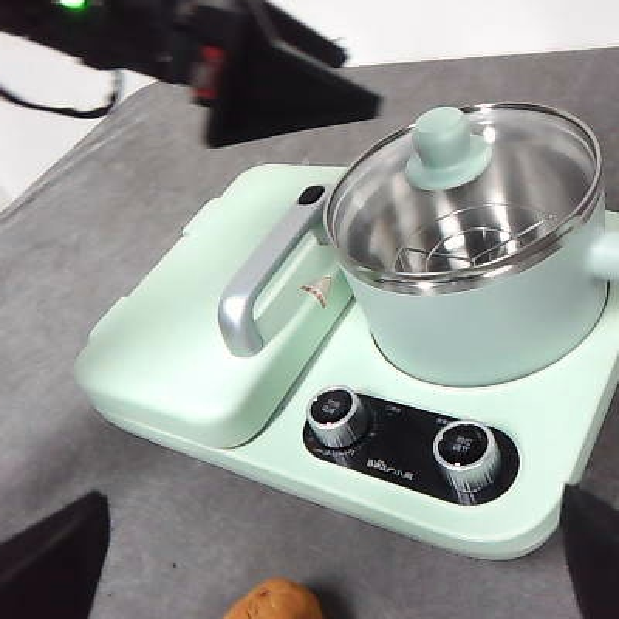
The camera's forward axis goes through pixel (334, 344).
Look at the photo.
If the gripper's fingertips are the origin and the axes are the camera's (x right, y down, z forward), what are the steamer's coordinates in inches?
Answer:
(3.1, -1.9, 9.5)
